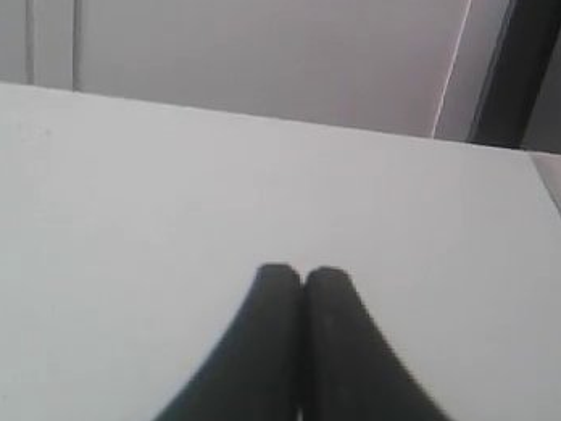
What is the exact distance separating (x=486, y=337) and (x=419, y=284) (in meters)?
0.057

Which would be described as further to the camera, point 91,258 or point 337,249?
point 337,249

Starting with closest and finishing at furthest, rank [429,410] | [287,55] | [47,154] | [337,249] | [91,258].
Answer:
[429,410], [91,258], [337,249], [47,154], [287,55]

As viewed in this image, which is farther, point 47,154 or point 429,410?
point 47,154

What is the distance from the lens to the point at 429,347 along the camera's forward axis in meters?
0.500

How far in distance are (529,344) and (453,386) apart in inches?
2.69

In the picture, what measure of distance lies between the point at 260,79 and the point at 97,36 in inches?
9.45

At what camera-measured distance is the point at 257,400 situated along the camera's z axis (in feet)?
0.271

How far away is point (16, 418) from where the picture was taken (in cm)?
42.7

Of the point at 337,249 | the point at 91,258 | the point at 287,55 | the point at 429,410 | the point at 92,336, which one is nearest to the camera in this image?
the point at 429,410

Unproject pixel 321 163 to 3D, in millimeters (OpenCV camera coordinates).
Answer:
(34, -38, 652)

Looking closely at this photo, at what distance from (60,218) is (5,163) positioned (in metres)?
0.080

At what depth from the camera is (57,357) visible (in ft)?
1.513

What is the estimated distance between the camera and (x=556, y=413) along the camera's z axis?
469 mm

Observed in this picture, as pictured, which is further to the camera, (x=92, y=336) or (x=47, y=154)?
(x=47, y=154)

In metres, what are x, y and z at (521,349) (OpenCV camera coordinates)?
(0.150, 0.085, 0.507)

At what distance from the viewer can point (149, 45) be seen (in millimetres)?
1125

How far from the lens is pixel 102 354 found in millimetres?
466

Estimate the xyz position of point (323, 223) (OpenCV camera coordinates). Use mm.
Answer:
(31, 9, 587)

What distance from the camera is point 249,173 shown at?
62.6cm

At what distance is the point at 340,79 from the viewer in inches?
44.32

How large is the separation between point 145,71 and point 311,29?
25.4 cm

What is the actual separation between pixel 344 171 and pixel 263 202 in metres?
0.084
